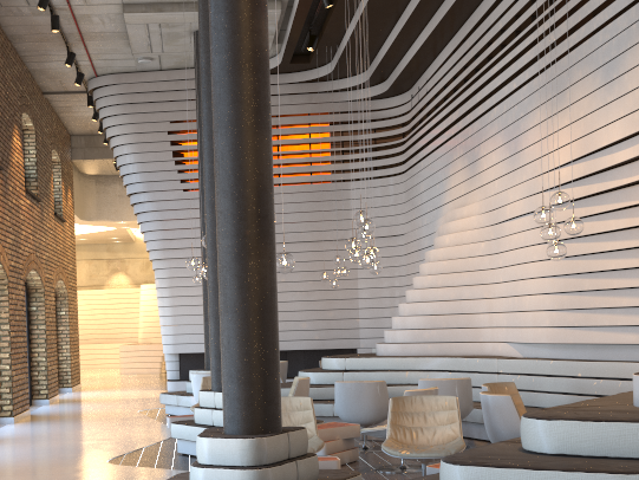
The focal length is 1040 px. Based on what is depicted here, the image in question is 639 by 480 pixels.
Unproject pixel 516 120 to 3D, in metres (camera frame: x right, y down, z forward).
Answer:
(2.21, -1.34, 12.20)

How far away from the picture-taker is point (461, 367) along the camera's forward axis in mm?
12838

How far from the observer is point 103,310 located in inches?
1472

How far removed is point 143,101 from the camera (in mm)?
19405

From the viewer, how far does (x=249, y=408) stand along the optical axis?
6.40 m

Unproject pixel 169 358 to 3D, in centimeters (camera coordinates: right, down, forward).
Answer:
(-293, 232, 2011)

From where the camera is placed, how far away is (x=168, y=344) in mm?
19613

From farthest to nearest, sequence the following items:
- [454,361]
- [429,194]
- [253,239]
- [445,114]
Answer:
[429,194]
[445,114]
[454,361]
[253,239]

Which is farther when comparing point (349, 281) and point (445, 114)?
point (349, 281)

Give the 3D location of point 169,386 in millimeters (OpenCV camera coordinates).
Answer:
(-2863, 2783, 19614)

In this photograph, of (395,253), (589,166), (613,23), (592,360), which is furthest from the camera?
(395,253)

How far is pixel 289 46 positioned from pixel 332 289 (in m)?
4.40

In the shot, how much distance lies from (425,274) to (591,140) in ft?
15.5

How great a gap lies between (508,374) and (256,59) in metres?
6.57

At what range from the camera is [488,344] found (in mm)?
13106

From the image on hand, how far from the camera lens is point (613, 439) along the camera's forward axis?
4751mm

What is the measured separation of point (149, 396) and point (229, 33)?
15.2 m

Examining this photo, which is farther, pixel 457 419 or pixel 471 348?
pixel 471 348

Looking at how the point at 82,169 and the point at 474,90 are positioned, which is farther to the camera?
the point at 82,169

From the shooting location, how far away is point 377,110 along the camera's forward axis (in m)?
19.5

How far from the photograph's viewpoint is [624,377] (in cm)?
1040

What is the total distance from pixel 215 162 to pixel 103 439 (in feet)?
23.9

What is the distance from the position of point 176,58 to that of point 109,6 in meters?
3.21
